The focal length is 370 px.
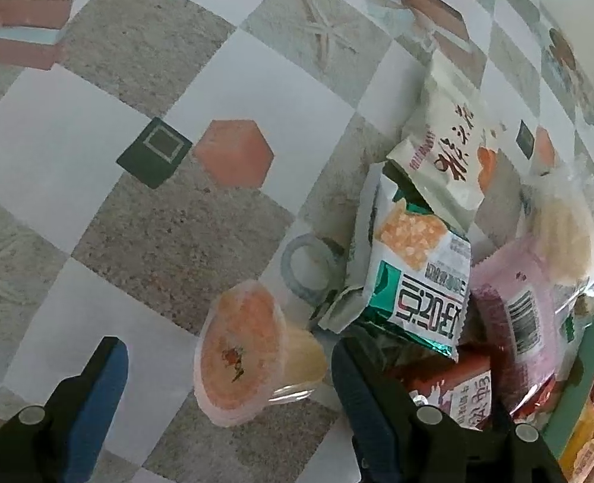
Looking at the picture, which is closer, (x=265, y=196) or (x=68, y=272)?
(x=68, y=272)

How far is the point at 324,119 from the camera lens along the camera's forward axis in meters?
0.17

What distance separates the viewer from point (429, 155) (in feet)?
0.61

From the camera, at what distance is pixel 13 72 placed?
4.45 inches

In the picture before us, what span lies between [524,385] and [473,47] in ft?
0.75

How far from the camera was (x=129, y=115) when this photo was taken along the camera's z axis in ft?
0.44

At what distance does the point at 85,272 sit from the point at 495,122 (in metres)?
0.26

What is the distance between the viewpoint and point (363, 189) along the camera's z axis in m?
0.17

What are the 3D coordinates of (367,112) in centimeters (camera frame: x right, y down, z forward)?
(3.8, -6.5, 17.5)

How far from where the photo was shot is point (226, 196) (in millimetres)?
147

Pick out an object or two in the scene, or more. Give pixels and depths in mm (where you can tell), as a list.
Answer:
- table (133,35): 135 mm
- jelly cup (249,360)

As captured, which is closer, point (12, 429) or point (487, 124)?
point (12, 429)

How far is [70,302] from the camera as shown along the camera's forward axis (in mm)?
121

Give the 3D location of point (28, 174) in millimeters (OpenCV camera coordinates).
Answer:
(-106, -28, 116)

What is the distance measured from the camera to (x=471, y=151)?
0.20m

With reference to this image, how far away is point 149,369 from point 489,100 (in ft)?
0.85

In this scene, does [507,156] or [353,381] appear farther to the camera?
[507,156]

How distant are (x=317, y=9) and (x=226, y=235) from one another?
133 mm
